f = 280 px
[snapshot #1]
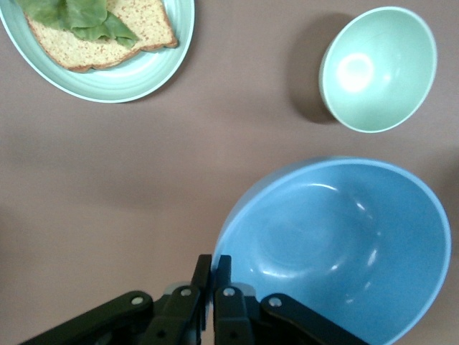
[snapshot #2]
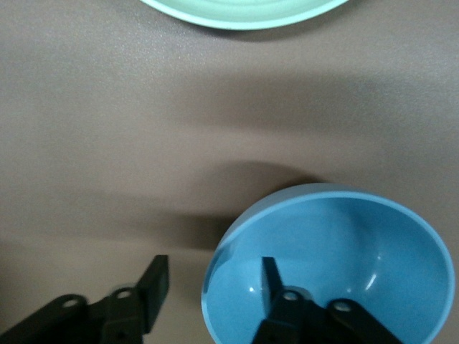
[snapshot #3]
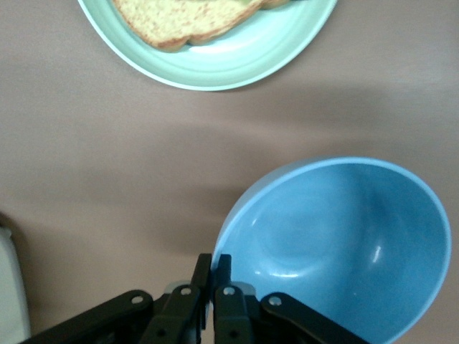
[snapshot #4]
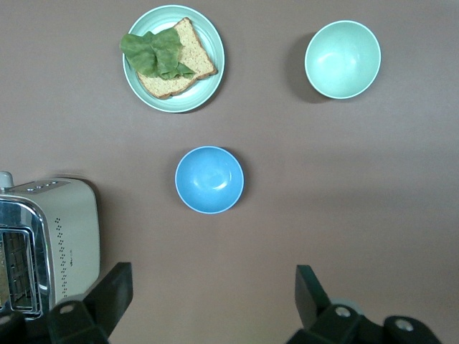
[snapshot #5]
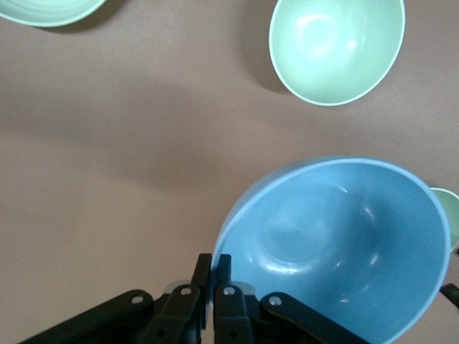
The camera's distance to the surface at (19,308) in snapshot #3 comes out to 11.8 in.
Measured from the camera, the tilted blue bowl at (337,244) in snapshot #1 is 7.7 in away.
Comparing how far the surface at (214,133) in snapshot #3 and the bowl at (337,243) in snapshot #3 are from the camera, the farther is the surface at (214,133) in snapshot #3.
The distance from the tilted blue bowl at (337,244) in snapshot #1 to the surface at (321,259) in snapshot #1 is 0.6 in.
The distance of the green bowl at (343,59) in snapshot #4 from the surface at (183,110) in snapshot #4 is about 12.9 in.
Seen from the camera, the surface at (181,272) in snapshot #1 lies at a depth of 17.1 in.
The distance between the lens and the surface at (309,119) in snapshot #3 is 9.8 in.
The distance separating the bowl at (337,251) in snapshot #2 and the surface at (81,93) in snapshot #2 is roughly 7.8 in.
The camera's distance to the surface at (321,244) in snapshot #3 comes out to 7.7 in.
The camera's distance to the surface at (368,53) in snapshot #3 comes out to 9.0 in.
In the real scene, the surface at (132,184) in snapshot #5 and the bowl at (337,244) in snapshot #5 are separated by 11.1 in, point to point.
